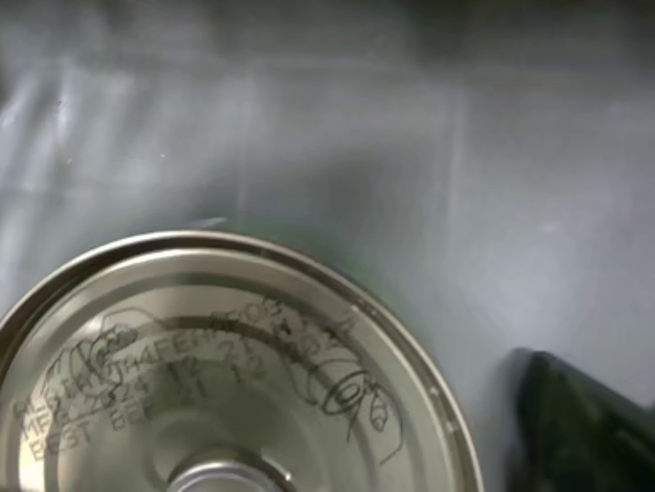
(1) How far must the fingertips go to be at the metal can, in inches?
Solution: 0.8 in
